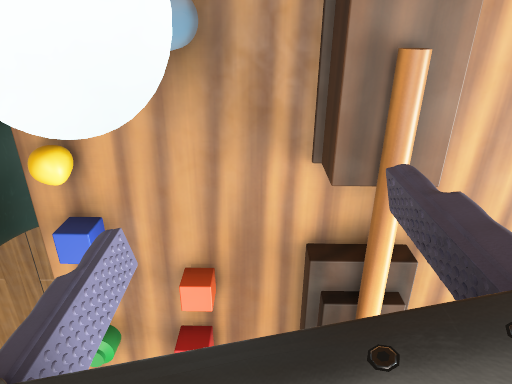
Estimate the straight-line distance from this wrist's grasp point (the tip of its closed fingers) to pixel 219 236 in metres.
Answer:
0.289

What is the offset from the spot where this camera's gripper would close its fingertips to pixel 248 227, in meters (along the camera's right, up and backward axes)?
(-0.008, -0.031, -0.277)

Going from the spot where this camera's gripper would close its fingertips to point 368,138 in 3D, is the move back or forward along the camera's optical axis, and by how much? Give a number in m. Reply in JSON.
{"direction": "forward", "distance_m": 0.162}

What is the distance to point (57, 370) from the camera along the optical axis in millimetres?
98

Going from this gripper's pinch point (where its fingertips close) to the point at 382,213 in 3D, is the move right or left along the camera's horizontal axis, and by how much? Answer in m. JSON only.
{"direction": "right", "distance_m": 0.113}

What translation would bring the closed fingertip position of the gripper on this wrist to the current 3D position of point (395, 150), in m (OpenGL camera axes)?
(0.115, 0.045, -0.143)

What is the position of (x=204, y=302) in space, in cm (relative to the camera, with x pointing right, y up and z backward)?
(-6.1, -13.1, -42.9)

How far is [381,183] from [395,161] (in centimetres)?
2.4

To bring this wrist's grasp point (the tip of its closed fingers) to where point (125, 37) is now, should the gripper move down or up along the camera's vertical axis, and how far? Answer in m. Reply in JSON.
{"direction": "up", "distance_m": 0.071}

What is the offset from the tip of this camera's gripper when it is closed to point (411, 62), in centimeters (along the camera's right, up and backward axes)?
(11.5, 10.7, -11.4)

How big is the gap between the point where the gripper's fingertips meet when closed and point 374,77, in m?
0.200

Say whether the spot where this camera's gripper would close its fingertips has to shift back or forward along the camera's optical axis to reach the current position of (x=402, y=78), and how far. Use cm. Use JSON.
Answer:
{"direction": "forward", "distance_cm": 12.2}

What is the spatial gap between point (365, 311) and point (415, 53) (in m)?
0.247

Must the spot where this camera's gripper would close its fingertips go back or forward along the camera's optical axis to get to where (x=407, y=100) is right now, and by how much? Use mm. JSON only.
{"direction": "forward", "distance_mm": 125}

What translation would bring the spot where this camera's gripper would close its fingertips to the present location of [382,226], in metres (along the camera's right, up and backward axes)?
(0.115, -0.020, -0.173)

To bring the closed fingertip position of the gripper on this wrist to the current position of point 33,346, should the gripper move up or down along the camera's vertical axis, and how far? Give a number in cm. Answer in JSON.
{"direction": "down", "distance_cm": 3.0}

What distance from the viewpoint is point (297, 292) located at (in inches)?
18.47

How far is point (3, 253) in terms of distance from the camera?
1.393m

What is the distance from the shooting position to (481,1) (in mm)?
269
